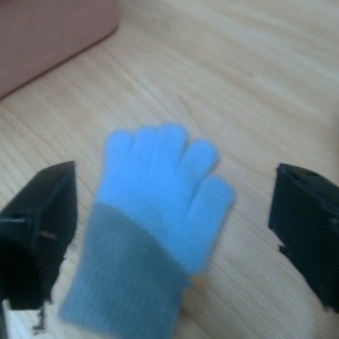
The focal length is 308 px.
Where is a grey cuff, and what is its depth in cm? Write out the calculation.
Location: (129, 272)
Edge pixels: (81, 262), (180, 294)
Size in pixels = sqrt((180 - 81)^2 + (294 - 262)^2) = 104 px
True size: about 5.5 cm
Distance from the camera = focal length * true size / size in pixels = 308 * 5.5 / 104 = 16.3 cm
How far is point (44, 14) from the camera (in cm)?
21.6
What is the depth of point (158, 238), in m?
0.168
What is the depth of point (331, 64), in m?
0.244
